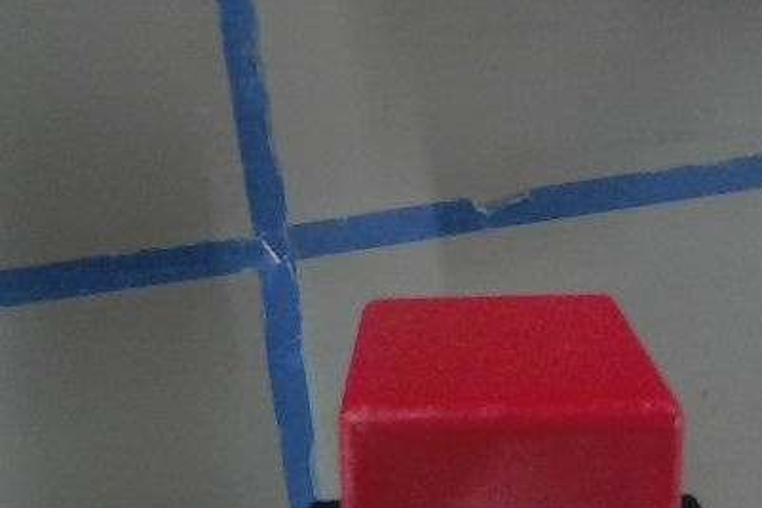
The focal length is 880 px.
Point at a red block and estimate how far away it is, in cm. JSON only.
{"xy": [512, 421], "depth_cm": 13.6}
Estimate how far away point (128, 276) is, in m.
0.205
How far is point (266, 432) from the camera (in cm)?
21.8
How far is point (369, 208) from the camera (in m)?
0.209
